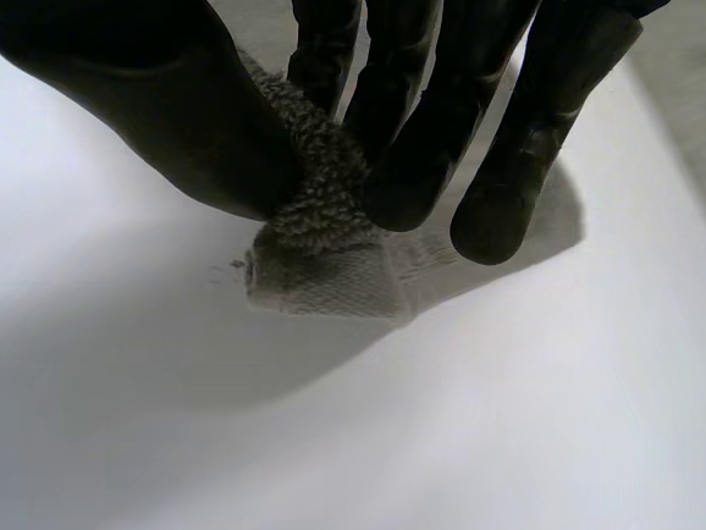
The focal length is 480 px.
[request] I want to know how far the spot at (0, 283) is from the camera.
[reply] Roughly 19.9 centimeters
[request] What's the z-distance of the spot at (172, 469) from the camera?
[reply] Roughly 21.5 centimeters
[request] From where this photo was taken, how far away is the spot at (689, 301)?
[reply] Roughly 49.4 centimeters
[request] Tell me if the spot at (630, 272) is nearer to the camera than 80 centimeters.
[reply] Yep
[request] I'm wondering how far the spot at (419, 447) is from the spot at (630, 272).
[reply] Roughly 29.2 centimeters
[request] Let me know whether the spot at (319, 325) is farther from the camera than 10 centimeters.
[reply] Yep
